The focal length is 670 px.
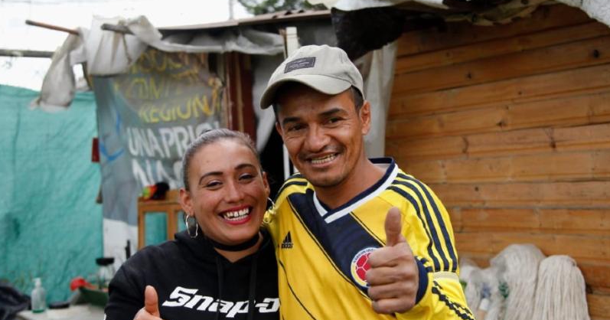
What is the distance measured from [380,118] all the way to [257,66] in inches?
61.5

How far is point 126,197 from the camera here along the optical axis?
6909 millimetres

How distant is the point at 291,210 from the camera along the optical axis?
2225 millimetres

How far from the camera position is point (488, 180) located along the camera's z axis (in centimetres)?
450

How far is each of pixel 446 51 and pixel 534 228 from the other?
4.40ft

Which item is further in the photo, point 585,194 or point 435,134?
point 435,134

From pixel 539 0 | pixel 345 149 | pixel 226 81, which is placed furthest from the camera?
pixel 226 81

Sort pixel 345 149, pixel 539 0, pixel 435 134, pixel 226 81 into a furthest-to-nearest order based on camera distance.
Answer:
pixel 226 81, pixel 435 134, pixel 539 0, pixel 345 149

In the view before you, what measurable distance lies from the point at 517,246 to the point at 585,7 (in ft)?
5.70

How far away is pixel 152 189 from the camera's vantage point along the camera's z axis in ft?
19.6

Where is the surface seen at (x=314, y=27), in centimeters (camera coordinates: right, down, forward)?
(8, -103, 521)

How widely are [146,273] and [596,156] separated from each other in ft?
9.30

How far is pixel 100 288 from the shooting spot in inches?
236

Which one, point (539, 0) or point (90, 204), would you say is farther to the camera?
point (90, 204)

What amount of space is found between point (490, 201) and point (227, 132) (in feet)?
8.61

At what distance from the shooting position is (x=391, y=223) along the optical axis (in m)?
1.63

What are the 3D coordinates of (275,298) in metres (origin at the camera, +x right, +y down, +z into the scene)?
(-0.10, 0.45, 2.22)

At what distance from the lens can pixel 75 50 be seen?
227 inches

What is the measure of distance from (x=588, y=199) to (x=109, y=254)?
5130 mm

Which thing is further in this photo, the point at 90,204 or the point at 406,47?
the point at 90,204

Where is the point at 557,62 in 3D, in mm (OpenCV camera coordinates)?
(1538, -595, 4114)

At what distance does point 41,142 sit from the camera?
24.3ft

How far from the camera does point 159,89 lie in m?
6.25
